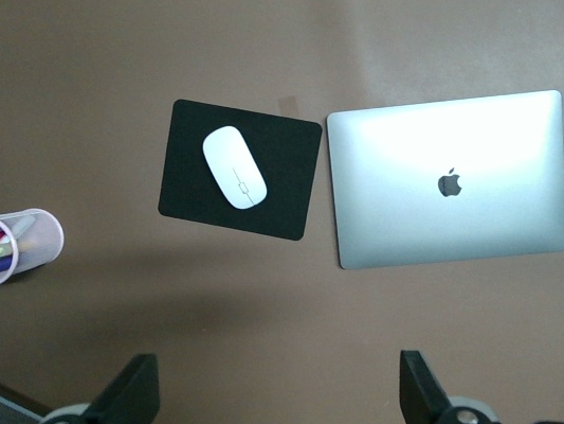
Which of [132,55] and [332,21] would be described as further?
[132,55]

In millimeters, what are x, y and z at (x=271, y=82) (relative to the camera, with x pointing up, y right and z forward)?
(173, -14, 547)

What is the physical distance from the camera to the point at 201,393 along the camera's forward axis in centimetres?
60.3

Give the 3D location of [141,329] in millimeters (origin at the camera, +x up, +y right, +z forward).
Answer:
(-168, -202, 603)

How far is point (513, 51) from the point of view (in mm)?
506

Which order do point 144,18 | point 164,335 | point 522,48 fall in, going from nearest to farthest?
point 522,48, point 144,18, point 164,335

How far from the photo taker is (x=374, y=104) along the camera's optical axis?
534 mm

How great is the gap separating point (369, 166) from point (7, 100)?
51.1cm

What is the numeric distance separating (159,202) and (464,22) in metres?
0.472

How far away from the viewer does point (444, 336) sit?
0.554 meters

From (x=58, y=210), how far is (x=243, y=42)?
351mm

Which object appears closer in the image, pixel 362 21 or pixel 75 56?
pixel 362 21

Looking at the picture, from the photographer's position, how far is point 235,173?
0.541 meters

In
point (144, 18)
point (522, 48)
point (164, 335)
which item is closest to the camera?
point (522, 48)

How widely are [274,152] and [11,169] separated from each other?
377mm

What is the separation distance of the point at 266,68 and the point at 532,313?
48.9 centimetres

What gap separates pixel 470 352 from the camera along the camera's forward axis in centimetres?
55.2

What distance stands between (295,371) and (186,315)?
0.174m

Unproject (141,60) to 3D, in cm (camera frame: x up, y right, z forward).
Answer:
(20.5, -19.1, 56.4)

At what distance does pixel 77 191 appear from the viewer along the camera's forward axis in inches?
23.34

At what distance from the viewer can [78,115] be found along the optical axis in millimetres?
581

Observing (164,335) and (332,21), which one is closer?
(332,21)

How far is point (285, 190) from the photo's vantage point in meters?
0.559
